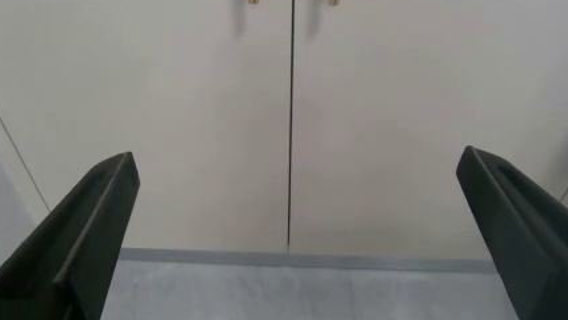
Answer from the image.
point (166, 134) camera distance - 552 mm
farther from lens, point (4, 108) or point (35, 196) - point (35, 196)
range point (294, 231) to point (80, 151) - 332 mm
